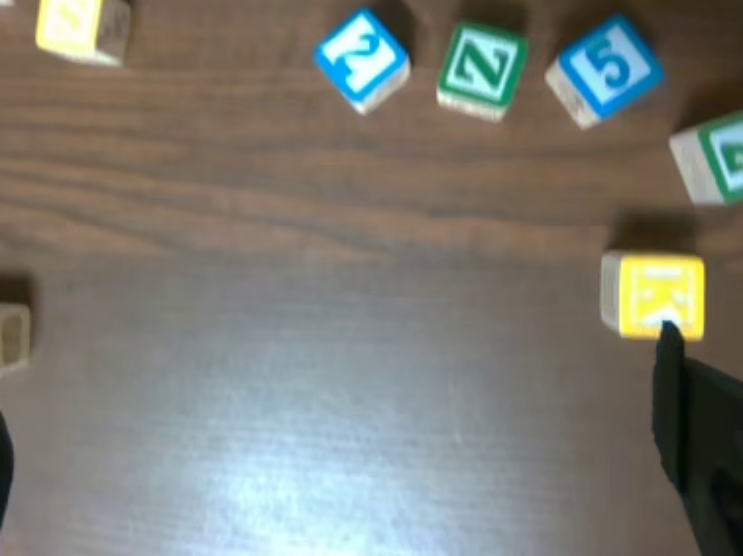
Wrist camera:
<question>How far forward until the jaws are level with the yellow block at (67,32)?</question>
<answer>approximately 8.7 inches</answer>
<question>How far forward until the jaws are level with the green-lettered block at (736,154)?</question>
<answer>approximately 6.0 inches</answer>
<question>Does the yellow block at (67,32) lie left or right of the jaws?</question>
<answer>left</answer>
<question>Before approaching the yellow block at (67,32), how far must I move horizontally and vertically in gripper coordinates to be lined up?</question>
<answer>left: 4.4 inches / up: 0.8 inches</answer>
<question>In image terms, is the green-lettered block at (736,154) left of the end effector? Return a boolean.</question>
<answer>false</answer>
